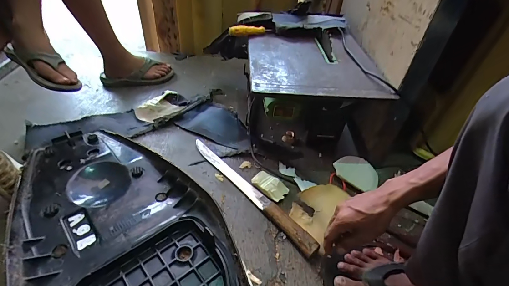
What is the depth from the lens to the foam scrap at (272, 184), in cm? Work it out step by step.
Opposite edges: (256, 174), (284, 197)
Physical size parallel to the image plane ≈ 9.1 cm
Size in pixels = √((284 - 256)² + (197 - 174)²) = 36 px
Focal length ≈ 270 px
Depth = focal length · physical size / size in pixels = 270 · 9.1 / 36 = 68.2 cm
